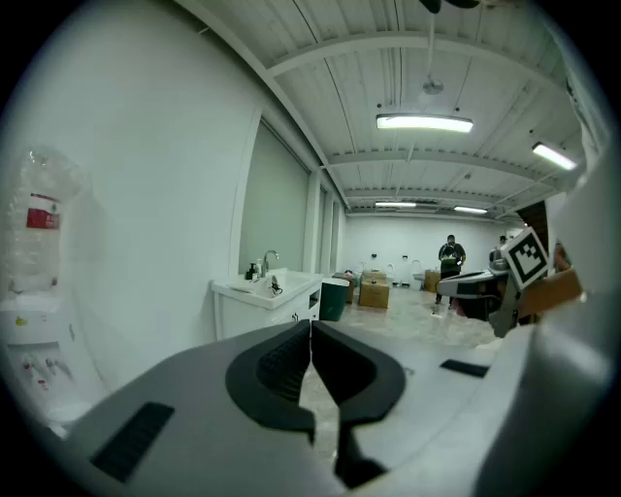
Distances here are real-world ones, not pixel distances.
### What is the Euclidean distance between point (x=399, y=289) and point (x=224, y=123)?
5.84 metres.

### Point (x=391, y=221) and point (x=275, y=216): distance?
4.73 metres.

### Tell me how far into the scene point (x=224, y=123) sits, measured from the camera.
0.84 metres.

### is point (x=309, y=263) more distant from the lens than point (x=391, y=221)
No.

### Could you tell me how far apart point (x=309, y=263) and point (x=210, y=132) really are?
2.34 metres.

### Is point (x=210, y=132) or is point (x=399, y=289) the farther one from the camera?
Point (x=399, y=289).

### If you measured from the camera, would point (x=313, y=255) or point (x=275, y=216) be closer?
Point (x=275, y=216).

